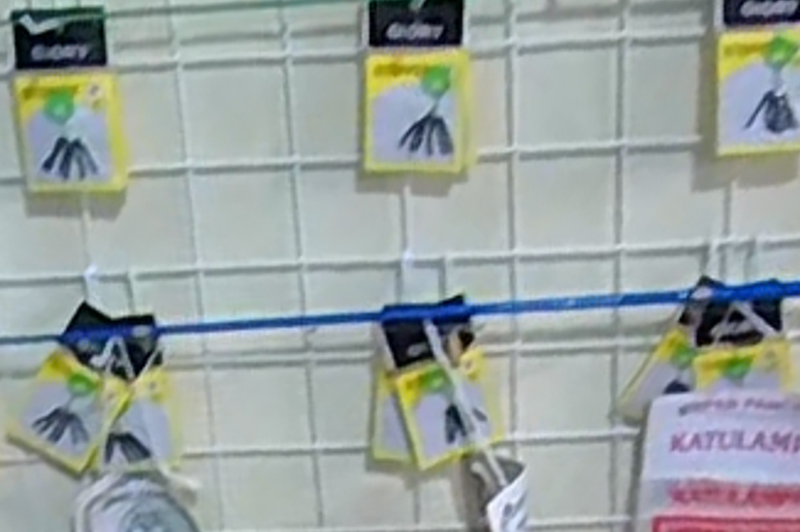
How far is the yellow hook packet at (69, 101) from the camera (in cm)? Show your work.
Edge pixels: (54, 8), (79, 195)
Physical size ≈ 9.8 cm
Size in the image = sqrt((79 - 54)^2 + (195 - 8)^2) = 189 px
Focal length ≈ 1430 px
Depth = focal length * physical size / size in the image = 1430 * 9.8 / 189 = 74.1 cm
